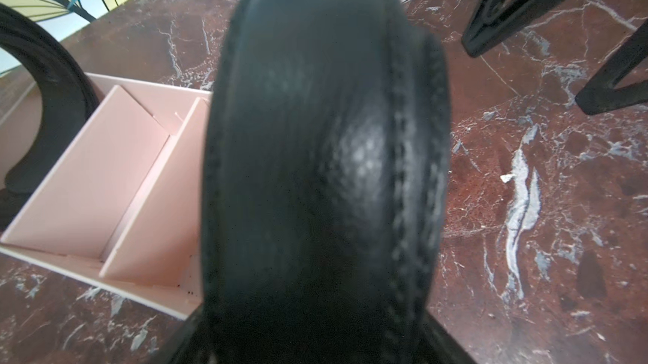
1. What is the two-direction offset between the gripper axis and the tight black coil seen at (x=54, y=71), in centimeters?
Shift 18.1 cm to the left and 6.5 cm up.
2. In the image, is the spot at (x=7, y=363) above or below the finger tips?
The spot at (x=7, y=363) appears below the finger tips in the image.
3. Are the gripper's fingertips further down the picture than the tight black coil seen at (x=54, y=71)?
Yes.
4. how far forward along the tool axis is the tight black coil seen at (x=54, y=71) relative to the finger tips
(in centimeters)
Still 12.7 cm.
